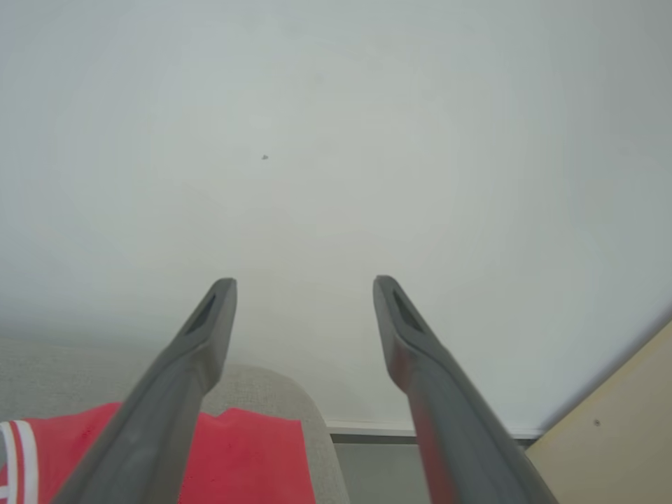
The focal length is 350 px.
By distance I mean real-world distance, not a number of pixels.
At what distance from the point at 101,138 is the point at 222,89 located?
0.438 ft

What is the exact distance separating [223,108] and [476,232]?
0.36m

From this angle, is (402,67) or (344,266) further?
(344,266)

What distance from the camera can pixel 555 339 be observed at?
2.069ft

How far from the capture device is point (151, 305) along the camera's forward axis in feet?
1.44

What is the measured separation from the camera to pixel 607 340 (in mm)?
665

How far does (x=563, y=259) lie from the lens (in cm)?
54.8

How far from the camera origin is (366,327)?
0.53 metres

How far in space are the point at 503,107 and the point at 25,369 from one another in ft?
1.85

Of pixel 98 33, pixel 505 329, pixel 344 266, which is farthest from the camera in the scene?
pixel 505 329

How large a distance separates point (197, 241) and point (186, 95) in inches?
6.31

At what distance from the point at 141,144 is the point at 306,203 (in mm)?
189

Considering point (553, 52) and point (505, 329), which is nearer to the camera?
point (553, 52)

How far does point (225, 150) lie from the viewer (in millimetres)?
377

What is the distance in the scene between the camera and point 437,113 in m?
0.41

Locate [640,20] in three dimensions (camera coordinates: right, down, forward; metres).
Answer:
(0.346, -0.263, 0.404)

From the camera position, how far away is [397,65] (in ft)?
1.23

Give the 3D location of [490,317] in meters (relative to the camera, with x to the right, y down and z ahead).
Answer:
(0.254, 0.108, 0.572)

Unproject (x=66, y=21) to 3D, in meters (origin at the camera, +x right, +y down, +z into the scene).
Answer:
(-0.240, -0.206, 0.299)

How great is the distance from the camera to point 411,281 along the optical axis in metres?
0.51

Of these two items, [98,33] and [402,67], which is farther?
[402,67]

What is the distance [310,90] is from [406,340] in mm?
345

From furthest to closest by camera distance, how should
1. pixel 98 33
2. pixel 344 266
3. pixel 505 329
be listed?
pixel 505 329 > pixel 344 266 > pixel 98 33
